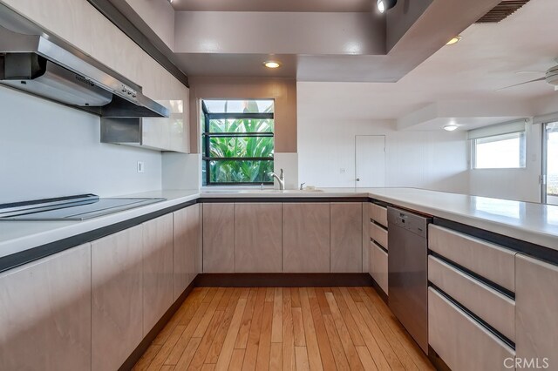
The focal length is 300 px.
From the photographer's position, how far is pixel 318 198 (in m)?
2.72

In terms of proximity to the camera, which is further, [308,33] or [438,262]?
[308,33]

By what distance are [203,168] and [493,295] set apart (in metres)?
3.27

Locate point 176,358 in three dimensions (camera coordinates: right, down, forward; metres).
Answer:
(-0.58, 0.97, 1.66)

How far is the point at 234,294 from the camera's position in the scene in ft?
8.48

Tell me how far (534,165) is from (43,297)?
7.78 m

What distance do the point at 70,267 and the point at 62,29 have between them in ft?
3.70

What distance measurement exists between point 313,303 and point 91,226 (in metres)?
1.79

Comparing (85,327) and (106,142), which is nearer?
(85,327)

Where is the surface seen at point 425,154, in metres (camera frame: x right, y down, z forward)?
(3.87, -0.82, 7.84)

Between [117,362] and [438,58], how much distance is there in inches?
162

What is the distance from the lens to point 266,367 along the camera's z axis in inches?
62.2

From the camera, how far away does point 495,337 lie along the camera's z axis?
1.06 metres

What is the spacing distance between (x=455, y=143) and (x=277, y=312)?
24.9ft

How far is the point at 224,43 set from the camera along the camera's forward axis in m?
2.56

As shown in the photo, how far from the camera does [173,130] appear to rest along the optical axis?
9.06ft

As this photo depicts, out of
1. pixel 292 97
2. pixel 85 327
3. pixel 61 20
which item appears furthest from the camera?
pixel 292 97

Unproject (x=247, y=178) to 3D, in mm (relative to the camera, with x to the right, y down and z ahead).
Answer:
(-416, -97, 3863)

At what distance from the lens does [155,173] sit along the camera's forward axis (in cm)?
301

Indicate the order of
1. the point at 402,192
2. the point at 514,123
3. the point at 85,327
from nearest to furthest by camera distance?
the point at 85,327 < the point at 402,192 < the point at 514,123

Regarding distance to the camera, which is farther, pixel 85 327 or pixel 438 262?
pixel 438 262

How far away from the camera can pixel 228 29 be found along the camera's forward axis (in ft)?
8.37

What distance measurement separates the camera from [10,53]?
1200 millimetres
